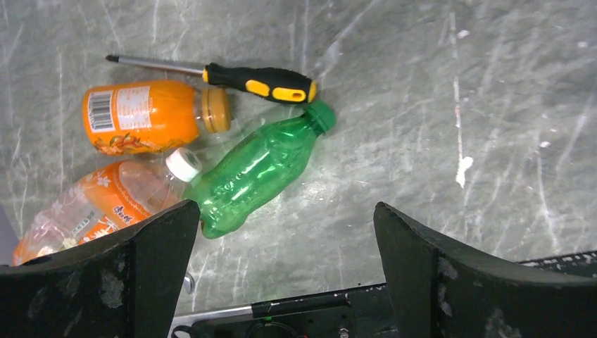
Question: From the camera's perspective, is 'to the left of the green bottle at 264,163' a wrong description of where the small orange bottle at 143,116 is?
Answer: no

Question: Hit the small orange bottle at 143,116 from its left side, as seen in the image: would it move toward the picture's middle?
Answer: yes

